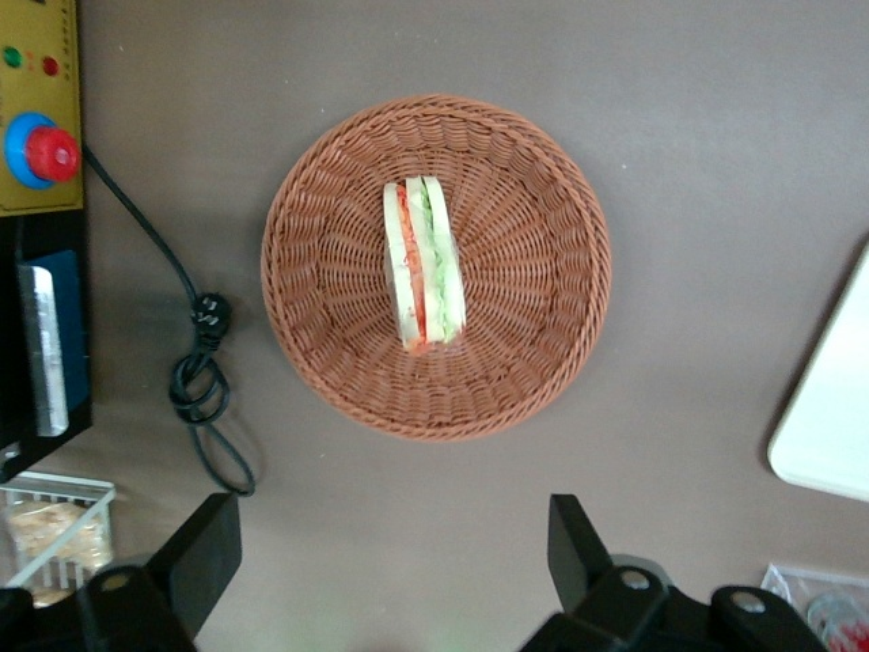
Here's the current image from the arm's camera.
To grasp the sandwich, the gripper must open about five centimetres.
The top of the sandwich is thirteen centimetres above the work surface.
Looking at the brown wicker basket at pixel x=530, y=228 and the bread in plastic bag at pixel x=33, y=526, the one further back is the bread in plastic bag.
